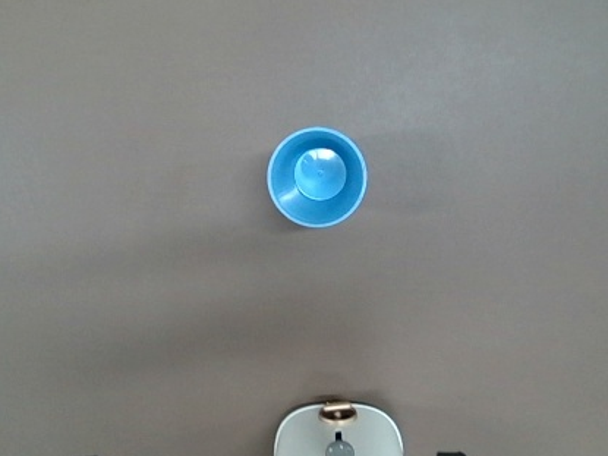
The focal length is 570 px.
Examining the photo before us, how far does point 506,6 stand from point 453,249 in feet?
0.791

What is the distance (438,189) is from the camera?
0.580m

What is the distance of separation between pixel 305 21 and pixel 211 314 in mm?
316

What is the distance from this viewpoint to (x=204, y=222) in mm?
598

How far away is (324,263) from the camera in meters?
0.597

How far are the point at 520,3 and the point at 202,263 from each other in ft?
1.338

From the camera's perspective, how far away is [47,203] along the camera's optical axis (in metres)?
0.605

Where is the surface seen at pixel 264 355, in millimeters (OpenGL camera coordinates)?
(-43, -140, -614)

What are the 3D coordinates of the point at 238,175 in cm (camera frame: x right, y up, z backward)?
(-6.8, 5.4, -59.0)

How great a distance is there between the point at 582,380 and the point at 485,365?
105 mm

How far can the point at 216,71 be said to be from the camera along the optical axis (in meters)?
0.577

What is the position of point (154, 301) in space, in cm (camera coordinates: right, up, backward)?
(-16.2, -8.0, -61.3)

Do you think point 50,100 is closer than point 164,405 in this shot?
Yes

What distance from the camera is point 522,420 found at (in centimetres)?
60.7

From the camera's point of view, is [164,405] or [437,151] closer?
[437,151]

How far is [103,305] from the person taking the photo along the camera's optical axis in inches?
24.30

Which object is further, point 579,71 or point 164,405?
point 164,405

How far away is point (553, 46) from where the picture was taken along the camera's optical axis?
55.4 centimetres

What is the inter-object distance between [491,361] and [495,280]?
0.291 ft

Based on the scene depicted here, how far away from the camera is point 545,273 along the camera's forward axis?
58.4 centimetres

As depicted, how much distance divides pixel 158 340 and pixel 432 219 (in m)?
0.323
